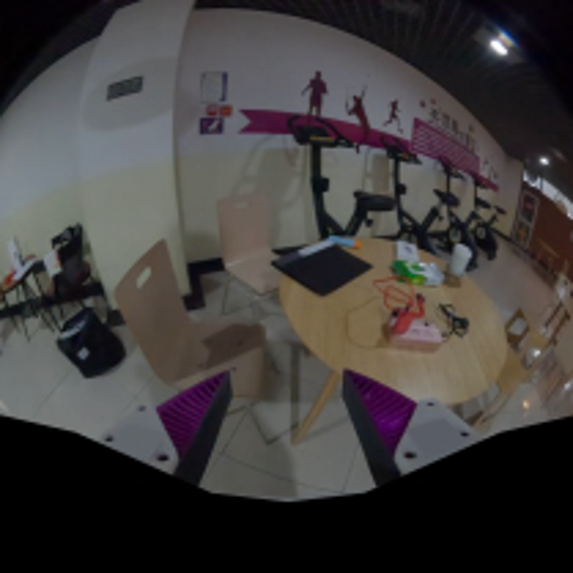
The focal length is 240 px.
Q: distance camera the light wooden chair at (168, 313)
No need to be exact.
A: 89 cm
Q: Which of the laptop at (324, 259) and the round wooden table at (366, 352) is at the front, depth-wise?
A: The round wooden table
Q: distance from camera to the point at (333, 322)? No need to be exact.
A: 63 cm
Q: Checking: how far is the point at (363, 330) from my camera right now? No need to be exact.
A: 61 cm
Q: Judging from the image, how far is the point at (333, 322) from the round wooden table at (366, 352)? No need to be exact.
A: 13 cm
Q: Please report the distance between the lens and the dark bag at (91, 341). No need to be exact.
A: 113 cm
